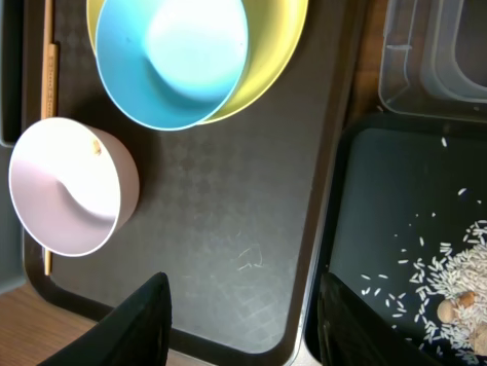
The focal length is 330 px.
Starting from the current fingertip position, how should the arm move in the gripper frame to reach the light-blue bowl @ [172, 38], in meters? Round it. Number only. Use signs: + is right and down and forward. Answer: (-0.06, -0.06, 0.23)
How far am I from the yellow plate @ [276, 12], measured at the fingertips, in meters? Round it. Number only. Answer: 0.22
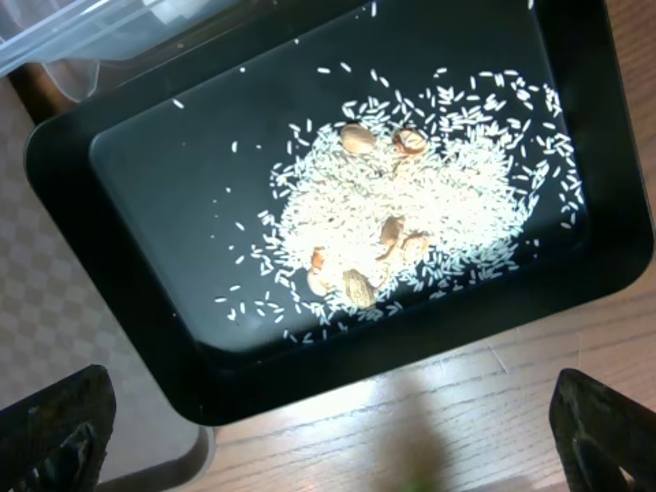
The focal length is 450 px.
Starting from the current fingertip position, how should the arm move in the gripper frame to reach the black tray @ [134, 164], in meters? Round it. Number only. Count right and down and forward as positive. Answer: (-0.11, -0.01, 0.17)
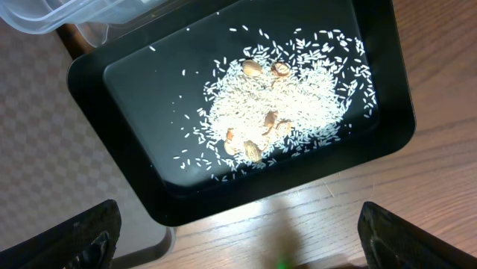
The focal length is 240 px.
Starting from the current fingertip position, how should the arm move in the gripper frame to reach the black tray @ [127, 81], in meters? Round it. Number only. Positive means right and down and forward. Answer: (-0.11, -0.02, 0.17)
